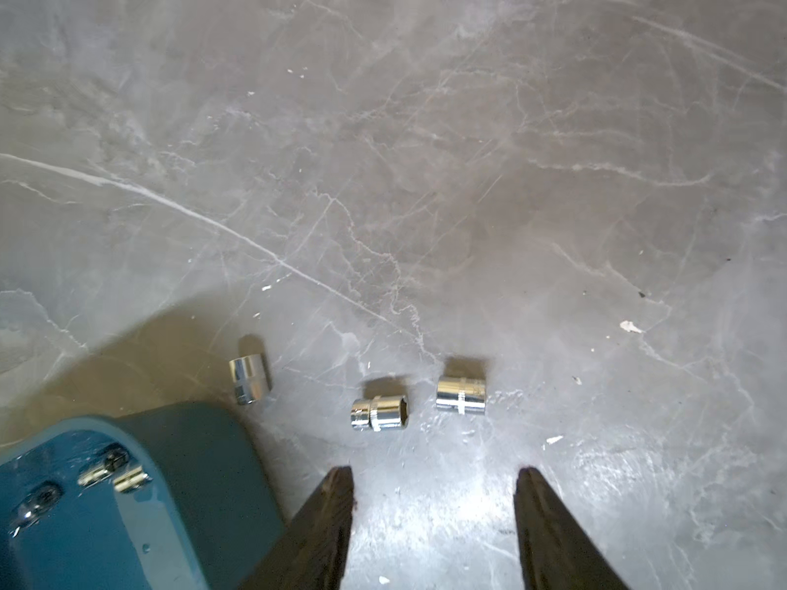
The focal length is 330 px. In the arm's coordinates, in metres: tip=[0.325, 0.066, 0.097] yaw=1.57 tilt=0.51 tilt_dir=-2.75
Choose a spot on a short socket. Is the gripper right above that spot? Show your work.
Short socket: pixel (379, 412)
Going straight down, the gripper lands at: (456, 400)
Error right in the image ≈ -0.042 m
Error up in the image ≈ -0.009 m
Image right, in the arm's axes = (cos(yaw), sin(yaw)) = (cos(1.57), sin(1.57)) = (0.001, 1.000)
Image up, in the arm's axes = (-sin(yaw), cos(yaw)) = (-1.000, 0.001)
Move = error right × image right + error up × image up = -0.042 × (0.001, 1.000) + (-0.009) × (-1.000, 0.001) = (0.009, -0.042) m
New position = tip + move = (0.325, 0.066) + (0.009, -0.042) = (0.334, 0.024) m
Distance to move = √(0.009² + (-0.042)²) = 0.043 m
Lined up (within 0.02 m)? 0.043 ≥ 0.02, so no
